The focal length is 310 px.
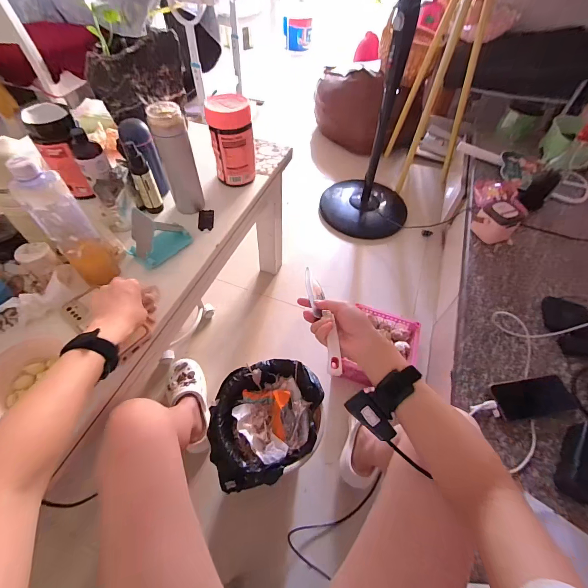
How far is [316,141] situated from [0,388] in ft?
6.531

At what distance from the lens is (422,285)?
49.22 inches

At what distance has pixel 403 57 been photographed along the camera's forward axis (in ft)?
3.286

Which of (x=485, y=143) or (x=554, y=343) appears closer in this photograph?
(x=554, y=343)

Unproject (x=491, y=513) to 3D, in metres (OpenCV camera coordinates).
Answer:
(0.195, 0.217, 0.310)

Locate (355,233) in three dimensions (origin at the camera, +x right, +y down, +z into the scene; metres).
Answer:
(0.286, -0.282, 1.467)

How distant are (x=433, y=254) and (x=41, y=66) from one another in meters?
1.780

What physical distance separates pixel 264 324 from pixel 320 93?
1479 millimetres

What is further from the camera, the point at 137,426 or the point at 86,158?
the point at 86,158

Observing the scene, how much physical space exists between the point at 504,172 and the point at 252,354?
1.139m

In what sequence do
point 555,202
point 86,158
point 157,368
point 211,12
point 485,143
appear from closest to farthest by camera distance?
point 86,158
point 157,368
point 555,202
point 485,143
point 211,12

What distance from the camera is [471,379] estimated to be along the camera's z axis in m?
0.688

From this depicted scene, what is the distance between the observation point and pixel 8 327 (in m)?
0.527

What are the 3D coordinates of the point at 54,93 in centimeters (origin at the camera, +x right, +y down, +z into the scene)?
(-99.2, -83.0, 129.7)

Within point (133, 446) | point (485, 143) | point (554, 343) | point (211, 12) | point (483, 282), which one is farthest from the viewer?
point (211, 12)

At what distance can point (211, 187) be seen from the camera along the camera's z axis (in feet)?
2.576

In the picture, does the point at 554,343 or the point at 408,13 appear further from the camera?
the point at 408,13

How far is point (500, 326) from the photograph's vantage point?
2.606 ft

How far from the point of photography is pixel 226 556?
744mm

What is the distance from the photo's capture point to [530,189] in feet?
3.597

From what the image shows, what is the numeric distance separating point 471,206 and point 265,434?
0.975 meters

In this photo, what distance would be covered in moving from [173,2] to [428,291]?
175.3cm

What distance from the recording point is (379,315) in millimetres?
1038
